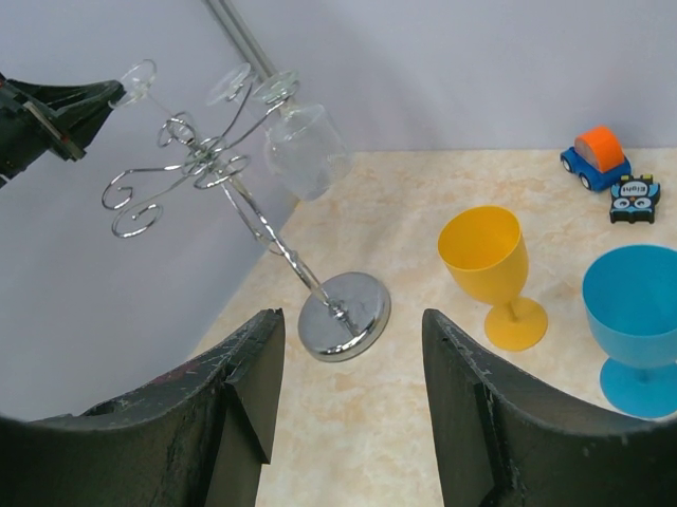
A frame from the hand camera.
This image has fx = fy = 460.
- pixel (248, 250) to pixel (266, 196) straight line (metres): 0.119
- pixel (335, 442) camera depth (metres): 0.563
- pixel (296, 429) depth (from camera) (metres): 0.603
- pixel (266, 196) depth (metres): 0.964
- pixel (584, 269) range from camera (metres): 0.544
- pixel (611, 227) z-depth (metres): 0.562
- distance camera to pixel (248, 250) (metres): 0.949
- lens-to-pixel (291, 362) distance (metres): 0.677
